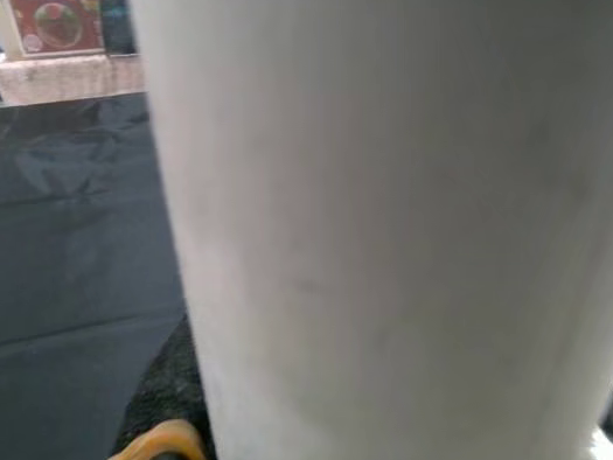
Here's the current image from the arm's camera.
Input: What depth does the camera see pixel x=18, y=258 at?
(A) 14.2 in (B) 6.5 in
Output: (A)
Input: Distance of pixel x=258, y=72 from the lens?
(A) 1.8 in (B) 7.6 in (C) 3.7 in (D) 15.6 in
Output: (A)
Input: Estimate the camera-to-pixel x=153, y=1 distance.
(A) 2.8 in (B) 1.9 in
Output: (B)
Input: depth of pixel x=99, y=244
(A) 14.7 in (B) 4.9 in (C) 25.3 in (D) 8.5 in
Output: (A)
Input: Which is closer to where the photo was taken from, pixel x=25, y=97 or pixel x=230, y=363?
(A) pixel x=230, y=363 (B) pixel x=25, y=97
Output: (A)
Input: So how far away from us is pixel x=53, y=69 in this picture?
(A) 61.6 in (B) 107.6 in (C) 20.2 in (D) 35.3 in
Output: (D)
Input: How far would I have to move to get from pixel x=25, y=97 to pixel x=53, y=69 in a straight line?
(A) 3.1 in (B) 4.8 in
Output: (A)
